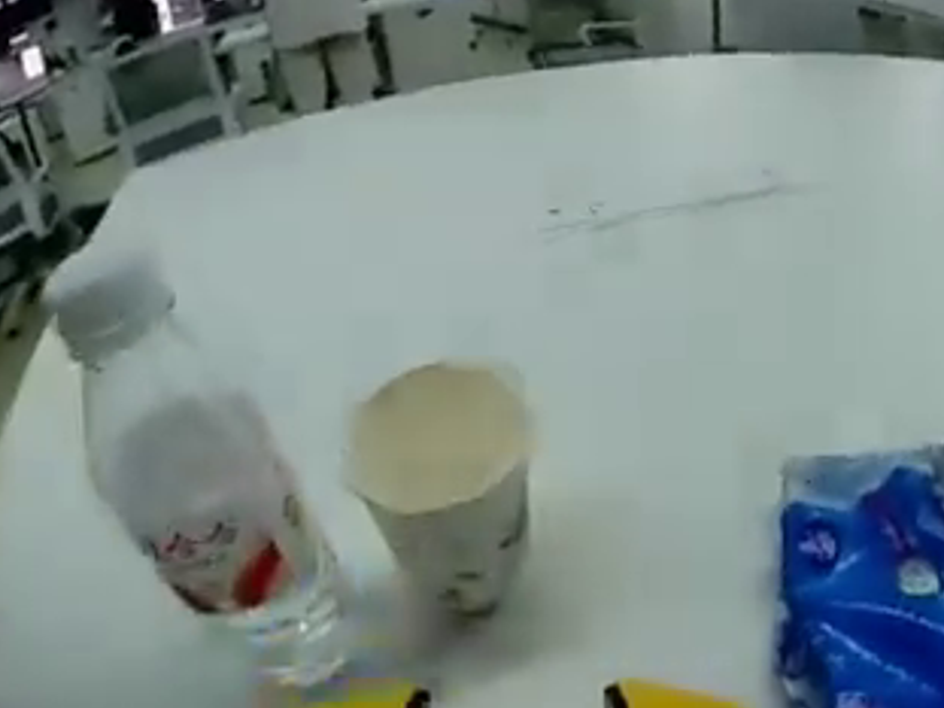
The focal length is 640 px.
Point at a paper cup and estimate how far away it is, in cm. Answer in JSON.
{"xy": [438, 454], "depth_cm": 20.9}
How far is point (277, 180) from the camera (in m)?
0.678
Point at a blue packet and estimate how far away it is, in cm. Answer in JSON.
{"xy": [909, 670], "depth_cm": 18.2}
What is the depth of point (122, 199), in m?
0.747
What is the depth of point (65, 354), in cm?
44.6
